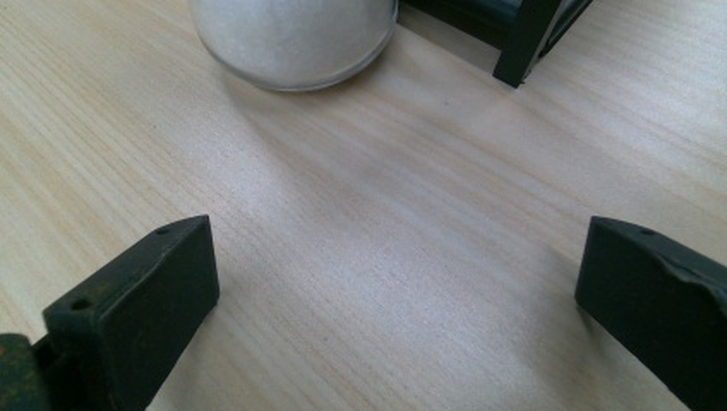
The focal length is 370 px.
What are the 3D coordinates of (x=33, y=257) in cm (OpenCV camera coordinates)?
(-12.3, 1.9, 13.8)

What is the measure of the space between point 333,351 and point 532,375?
65 millimetres

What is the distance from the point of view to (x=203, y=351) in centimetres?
12.1

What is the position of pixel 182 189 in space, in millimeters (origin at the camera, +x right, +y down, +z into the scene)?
(-73, -7, 150)

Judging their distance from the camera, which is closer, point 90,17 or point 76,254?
point 76,254

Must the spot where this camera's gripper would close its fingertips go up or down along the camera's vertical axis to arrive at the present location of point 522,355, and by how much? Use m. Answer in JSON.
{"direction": "down", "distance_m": 0.041}

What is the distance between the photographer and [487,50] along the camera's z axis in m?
0.18

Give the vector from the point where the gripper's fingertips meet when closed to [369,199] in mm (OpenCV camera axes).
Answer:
(-6, -11, 35)

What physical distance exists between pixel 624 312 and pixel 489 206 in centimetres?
6.8

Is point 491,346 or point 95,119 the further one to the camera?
point 95,119

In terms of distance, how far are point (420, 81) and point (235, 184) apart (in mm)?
96

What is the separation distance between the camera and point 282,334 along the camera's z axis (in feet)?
0.41

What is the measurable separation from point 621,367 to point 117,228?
0.609ft

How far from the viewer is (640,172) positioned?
152mm

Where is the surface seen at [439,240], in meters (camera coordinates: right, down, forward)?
(0.029, 0.013, 0.140)

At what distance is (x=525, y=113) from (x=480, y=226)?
0.06 m

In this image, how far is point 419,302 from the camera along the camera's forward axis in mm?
130

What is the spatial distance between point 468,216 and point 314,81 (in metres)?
0.09

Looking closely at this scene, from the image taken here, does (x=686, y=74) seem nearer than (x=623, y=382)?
No

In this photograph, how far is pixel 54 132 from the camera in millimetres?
163

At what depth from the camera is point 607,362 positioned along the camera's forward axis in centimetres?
12.1

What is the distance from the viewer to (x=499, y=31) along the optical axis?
167mm

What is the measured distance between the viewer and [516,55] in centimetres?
15.7

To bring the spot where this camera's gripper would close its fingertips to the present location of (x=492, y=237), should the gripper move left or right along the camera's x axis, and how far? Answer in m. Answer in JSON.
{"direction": "right", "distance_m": 0.040}

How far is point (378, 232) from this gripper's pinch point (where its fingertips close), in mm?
29
